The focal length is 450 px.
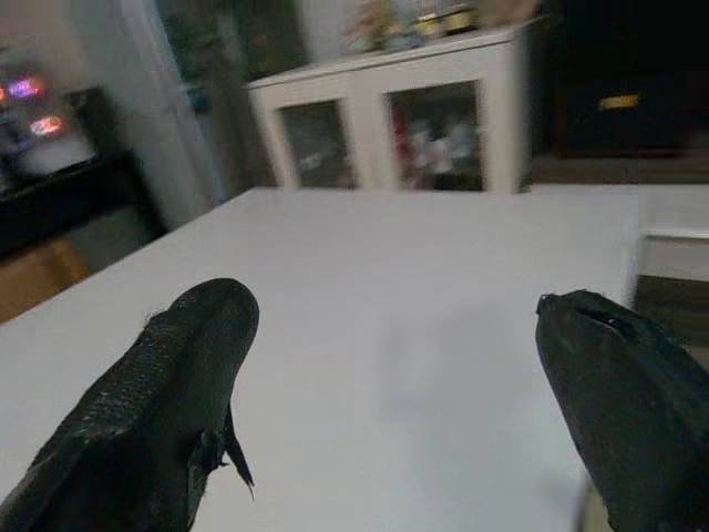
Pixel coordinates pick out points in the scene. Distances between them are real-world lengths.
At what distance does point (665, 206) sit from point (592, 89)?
0.283 m

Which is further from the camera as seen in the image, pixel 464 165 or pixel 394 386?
pixel 464 165

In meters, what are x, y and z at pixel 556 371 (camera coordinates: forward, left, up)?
(0.095, -0.042, -0.022)

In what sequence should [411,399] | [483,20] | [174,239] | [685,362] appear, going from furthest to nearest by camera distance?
[483,20] > [174,239] > [411,399] > [685,362]

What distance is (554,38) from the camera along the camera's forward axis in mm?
917

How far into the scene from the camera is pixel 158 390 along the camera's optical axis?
63mm

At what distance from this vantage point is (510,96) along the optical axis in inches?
37.02

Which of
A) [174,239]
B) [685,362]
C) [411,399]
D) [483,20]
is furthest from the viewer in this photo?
[483,20]

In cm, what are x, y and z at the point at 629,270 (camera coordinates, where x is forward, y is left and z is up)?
(47.2, -28.4, -0.6)

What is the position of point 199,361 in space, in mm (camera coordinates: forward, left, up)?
(73, 26, -16)

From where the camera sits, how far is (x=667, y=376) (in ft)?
0.218

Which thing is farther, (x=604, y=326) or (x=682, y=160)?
(x=682, y=160)

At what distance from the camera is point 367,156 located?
1.188m

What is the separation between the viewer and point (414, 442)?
0.357 m

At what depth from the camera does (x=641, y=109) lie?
35.29 inches

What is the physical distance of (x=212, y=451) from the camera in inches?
3.00

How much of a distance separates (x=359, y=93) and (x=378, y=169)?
193 millimetres

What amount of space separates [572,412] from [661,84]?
3.341 feet

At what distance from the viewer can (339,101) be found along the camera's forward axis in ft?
3.762

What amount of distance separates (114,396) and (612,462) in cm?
8.0

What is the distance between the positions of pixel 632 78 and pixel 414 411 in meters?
0.851

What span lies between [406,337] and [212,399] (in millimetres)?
400

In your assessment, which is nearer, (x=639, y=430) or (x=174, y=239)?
(x=639, y=430)
